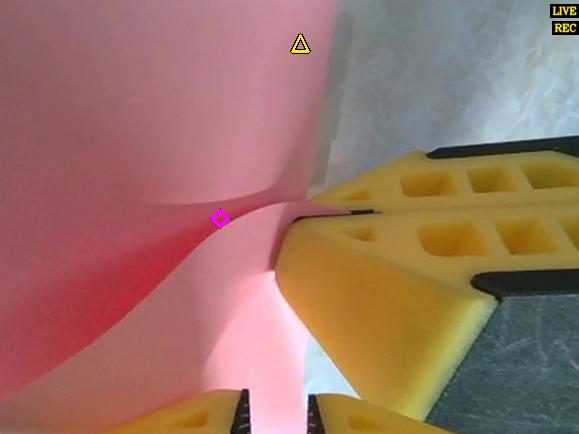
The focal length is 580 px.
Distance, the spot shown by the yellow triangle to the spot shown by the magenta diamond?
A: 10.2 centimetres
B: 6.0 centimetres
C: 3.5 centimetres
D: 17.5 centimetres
C
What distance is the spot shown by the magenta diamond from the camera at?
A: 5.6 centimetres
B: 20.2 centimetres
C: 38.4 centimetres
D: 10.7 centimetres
D
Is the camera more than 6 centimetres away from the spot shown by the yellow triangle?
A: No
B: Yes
B
